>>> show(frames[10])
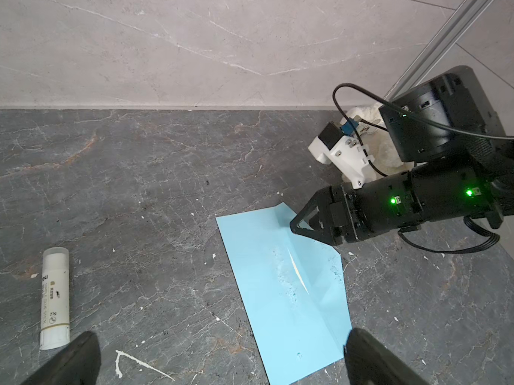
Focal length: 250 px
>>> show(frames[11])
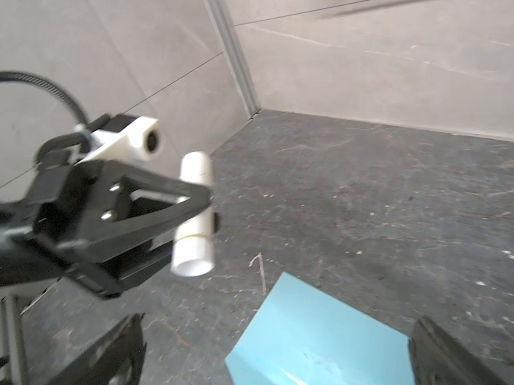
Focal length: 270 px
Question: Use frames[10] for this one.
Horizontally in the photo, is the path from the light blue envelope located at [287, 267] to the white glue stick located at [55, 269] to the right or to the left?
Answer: left

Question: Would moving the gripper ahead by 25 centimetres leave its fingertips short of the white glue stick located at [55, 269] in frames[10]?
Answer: no

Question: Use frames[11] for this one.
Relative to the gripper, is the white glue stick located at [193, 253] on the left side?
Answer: yes

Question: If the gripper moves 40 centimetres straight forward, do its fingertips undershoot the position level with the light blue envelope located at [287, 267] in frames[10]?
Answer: no

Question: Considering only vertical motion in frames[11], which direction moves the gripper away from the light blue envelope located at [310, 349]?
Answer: up

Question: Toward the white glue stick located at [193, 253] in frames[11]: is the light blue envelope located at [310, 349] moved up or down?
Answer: up

